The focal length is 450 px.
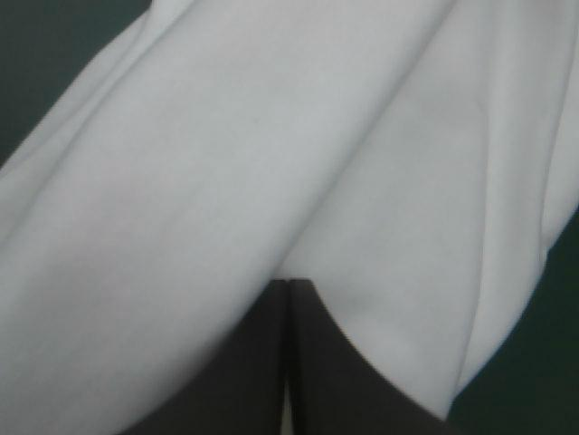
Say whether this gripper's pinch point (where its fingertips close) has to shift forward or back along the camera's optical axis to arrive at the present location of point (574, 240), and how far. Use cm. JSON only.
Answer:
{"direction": "forward", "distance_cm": 3.8}

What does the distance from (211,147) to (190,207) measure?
0.046 ft

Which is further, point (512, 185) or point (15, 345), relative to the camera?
point (512, 185)

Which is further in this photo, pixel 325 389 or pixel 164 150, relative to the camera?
pixel 164 150

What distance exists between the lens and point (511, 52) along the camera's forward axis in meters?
0.143

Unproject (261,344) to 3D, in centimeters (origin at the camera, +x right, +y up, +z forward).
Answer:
(-0.5, -2.8, 8.4)

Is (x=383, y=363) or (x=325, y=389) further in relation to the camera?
(x=383, y=363)

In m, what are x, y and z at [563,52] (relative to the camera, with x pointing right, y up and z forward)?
(0.091, 0.047, 0.148)

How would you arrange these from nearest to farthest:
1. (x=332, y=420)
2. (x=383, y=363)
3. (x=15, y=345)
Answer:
(x=332, y=420) → (x=15, y=345) → (x=383, y=363)

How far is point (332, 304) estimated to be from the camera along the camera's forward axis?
12.1 centimetres

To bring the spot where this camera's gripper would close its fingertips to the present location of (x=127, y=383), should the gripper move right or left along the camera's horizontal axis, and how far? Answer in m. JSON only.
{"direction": "left", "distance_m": 0.034}

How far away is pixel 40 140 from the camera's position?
10.5 centimetres

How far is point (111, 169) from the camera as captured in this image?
3.67 inches

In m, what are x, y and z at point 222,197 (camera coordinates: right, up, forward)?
(-0.014, 0.000, 0.099)

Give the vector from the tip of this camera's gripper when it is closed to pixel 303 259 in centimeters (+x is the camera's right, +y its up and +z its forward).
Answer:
(0.3, 1.4, 0.0)

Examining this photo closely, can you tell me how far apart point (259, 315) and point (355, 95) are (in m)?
0.057

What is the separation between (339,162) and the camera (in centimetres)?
11.1

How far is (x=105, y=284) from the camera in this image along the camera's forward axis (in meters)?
0.093

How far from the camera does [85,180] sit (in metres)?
0.092

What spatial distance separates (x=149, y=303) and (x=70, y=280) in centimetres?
1.6

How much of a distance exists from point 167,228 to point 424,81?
88mm

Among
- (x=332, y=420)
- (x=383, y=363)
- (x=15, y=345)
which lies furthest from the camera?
(x=383, y=363)

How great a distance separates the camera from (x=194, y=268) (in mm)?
97

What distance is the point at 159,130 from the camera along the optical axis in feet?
0.316

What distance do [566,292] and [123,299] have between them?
14.7 cm

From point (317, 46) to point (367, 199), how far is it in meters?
0.045

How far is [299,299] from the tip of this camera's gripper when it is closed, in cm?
1.9
